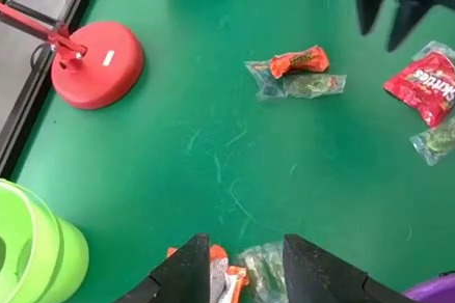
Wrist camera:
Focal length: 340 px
[request] Rotate the picture 90 degrees clockwise. Does the orange-red candy packet @ (310,60) end up below or above the red candy @ (425,86)?
A. below
B. above
[reply] B.
[request] Say someone nudges the orange-red candy packet @ (310,60) straight toward the middle of the picture. Would it slide left or right?
A. right
B. left
[reply] B.
[request] If the red candy @ (425,86) is the target, is a leftward correction in the camera view the wrong move?
A. no
B. yes
[reply] B.
